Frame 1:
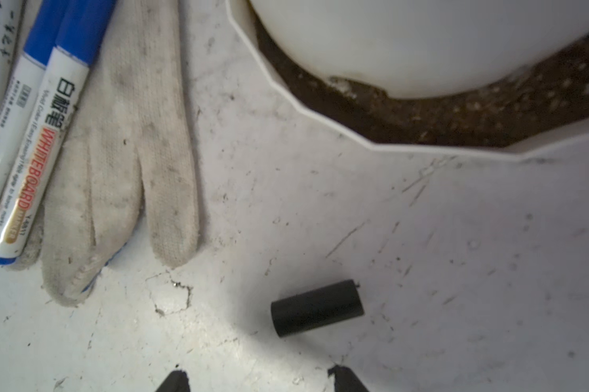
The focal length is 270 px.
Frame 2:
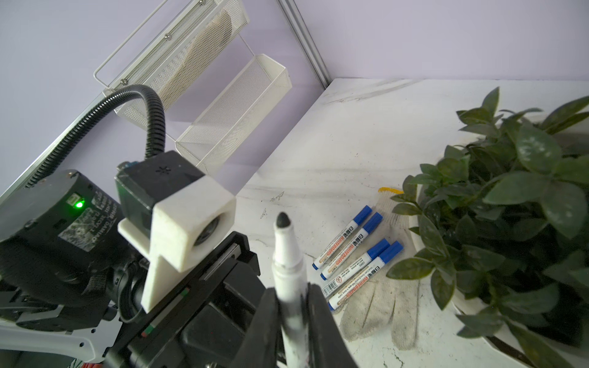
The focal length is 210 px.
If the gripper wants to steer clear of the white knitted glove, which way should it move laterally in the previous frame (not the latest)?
Right
